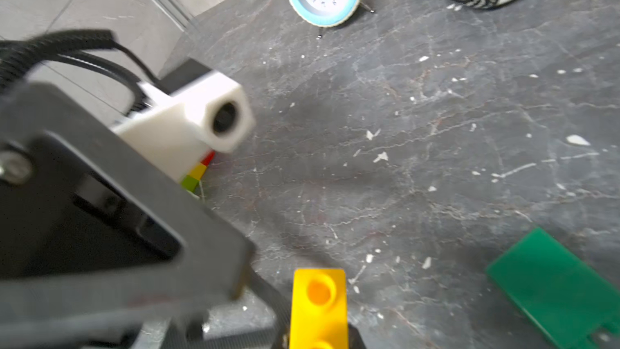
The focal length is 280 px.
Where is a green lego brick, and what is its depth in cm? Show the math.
Location: (555, 298)
Edge pixels: (533, 323), (590, 267)
Span in the image = √((590 − 533)² + (323 − 267)²) = 80 px
Physical span ≈ 3.3 cm
Distance from the camera = focal length × physical span ÷ span in the image = 280 × 3.3 ÷ 80 = 11.6 cm
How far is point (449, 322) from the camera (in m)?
0.15
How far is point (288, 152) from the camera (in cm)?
27.0
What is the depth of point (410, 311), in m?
0.16
